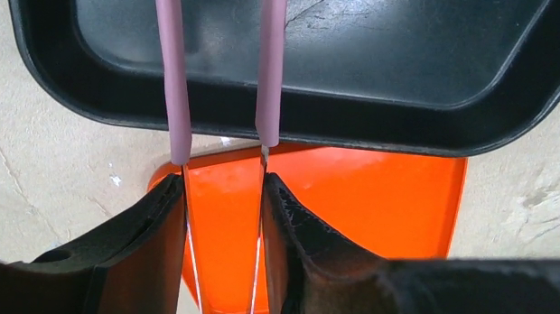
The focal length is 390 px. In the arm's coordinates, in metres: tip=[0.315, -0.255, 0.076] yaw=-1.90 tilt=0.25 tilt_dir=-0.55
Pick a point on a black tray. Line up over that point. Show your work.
Black tray: at (455, 14)
Where the gripper would land: (223, 122)
Gap right in the image ≈ 0.108 m
Gap up in the image ≈ 0.043 m
Image right, in the arm's axes = (cos(yaw), sin(yaw)) = (cos(-1.90), sin(-1.90)) = (-0.323, -0.946)
Image up, in the arm's axes = (-sin(yaw), cos(yaw)) = (0.946, -0.323)
Move = gap right × image right + gap up × image up = 0.108 × (-0.323, -0.946) + 0.043 × (0.946, -0.323) = (0.006, -0.116) m
Goal = tip + move = (0.315, -0.255) + (0.006, -0.116) = (0.321, -0.371) m
Distance to move = √(0.006² + (-0.116)²) = 0.116 m
Lined up to begin with (within 0.02 m)? 0.116 ≥ 0.02, so no
